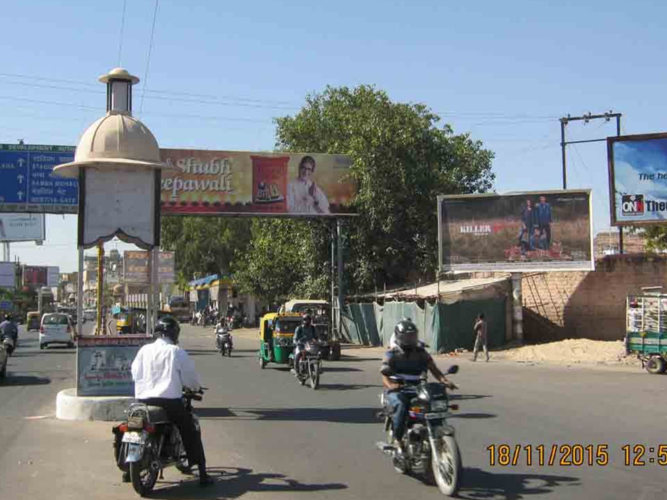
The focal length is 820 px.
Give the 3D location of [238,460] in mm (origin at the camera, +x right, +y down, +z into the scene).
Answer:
(-1102, 2440, 9529)

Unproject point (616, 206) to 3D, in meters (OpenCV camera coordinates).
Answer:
(9.50, -1.46, 27.53)

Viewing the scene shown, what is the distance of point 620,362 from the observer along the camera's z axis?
2579cm

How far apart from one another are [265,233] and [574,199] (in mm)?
23065

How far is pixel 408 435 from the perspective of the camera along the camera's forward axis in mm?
8120

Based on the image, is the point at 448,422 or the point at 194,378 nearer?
the point at 194,378

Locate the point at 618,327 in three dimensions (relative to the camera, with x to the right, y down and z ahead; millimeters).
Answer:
(10576, 2866, 30528)

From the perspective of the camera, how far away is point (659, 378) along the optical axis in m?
20.5

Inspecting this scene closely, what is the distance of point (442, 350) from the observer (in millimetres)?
30925

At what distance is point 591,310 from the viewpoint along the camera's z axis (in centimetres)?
3107

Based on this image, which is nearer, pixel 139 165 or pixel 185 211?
pixel 139 165

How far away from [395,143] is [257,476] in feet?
95.0

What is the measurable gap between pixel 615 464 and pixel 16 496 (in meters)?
6.24

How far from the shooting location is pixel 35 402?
16053 mm

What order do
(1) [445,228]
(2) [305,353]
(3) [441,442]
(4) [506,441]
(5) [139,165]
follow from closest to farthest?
(3) [441,442] < (4) [506,441] < (5) [139,165] < (2) [305,353] < (1) [445,228]

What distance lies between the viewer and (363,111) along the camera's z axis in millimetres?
40552

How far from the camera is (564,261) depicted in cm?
3072

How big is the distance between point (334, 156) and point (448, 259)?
24.5ft

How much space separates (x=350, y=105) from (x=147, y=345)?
1556 inches

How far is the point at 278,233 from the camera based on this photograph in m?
46.6

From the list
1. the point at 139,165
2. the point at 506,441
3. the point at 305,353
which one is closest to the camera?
the point at 506,441

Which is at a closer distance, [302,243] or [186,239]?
[302,243]

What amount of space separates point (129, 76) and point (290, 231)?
3024cm
